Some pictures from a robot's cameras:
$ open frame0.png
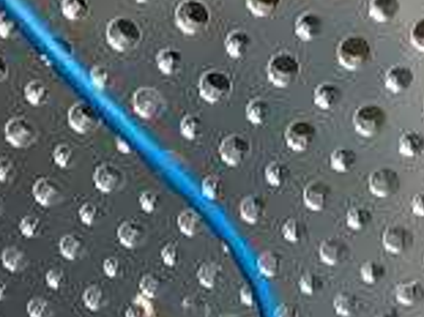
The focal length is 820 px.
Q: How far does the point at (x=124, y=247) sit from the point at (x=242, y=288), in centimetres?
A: 4.0
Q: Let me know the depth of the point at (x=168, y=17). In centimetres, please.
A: 22.9
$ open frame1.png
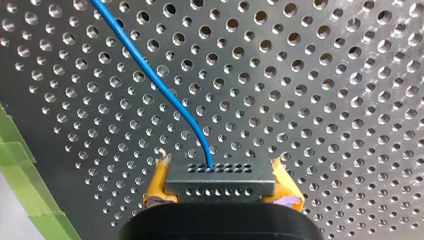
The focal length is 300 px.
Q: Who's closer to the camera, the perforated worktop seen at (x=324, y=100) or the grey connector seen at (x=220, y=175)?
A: grey connector
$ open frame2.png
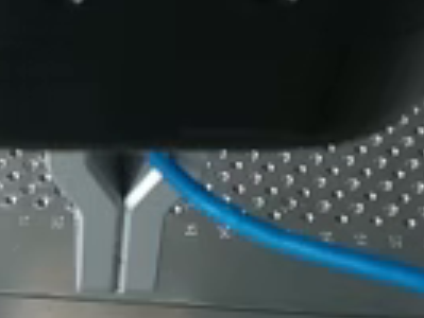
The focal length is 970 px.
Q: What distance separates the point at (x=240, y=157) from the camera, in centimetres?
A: 62.9
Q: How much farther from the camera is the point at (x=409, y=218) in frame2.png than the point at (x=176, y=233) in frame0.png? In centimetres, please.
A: 35.6
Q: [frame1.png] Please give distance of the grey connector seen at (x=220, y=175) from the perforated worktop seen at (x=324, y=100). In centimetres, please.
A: 15.5
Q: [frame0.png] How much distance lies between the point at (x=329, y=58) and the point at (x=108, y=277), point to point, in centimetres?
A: 10.1
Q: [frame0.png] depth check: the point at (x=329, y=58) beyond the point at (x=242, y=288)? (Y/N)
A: N
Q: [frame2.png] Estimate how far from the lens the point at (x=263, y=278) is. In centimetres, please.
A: 56.3
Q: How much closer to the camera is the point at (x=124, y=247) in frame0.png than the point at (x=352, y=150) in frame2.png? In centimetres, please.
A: 38.5
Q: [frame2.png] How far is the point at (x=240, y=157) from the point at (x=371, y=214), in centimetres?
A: 8.7
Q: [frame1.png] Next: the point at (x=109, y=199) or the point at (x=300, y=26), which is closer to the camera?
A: point at (x=300, y=26)
